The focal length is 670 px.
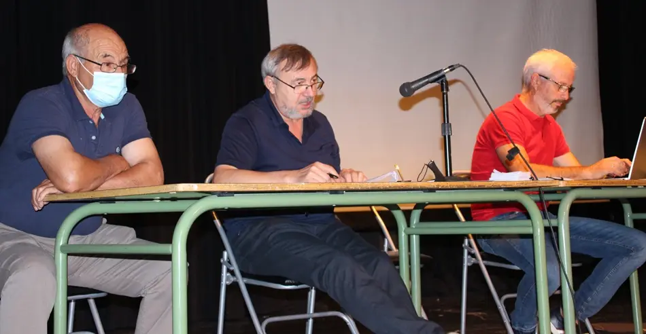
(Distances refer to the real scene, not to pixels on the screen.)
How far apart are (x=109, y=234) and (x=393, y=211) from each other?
98 cm

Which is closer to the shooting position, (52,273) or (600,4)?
(52,273)

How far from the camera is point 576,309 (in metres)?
2.70

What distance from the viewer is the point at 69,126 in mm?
2145

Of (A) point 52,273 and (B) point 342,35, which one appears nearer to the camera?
(A) point 52,273

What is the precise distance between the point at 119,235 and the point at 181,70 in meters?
1.53

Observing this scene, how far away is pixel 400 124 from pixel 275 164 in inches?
72.3

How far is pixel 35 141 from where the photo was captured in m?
2.02

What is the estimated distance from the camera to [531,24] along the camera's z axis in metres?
4.41

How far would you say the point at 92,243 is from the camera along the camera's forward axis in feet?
7.42

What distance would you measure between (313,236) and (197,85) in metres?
1.85

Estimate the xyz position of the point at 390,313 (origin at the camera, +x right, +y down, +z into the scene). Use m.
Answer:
(0.18, 0.38, 1.76)

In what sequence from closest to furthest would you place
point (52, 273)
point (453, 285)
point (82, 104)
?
point (52, 273) < point (82, 104) < point (453, 285)

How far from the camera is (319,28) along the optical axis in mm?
3881

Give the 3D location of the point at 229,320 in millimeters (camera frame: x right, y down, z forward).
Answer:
(-520, 853, 3734)

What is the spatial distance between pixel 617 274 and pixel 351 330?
1.13 meters

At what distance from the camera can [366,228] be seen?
4145 millimetres

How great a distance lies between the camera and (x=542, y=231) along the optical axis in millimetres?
2057

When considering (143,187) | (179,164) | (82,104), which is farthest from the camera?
(179,164)

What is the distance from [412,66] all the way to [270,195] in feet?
8.69

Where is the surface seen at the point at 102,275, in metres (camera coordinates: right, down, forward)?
(-0.71, 0.35, 2.15)

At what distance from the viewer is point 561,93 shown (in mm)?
3070

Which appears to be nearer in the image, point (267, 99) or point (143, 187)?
point (143, 187)
